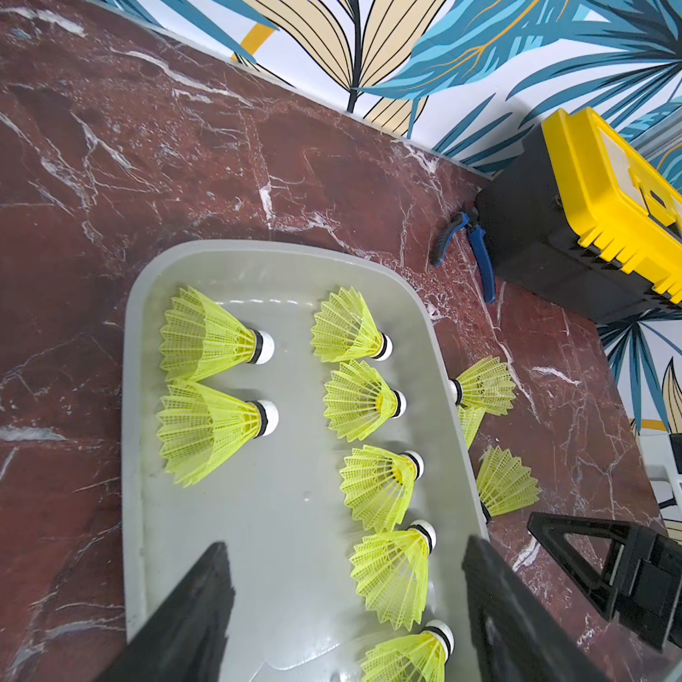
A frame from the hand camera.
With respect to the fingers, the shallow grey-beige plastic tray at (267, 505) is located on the left.
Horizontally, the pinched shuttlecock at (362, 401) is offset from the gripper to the right.
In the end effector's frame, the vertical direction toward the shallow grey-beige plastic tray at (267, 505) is down.
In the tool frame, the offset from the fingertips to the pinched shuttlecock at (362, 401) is 1.3 cm to the right, 10.9 cm down and 21.5 cm forward.
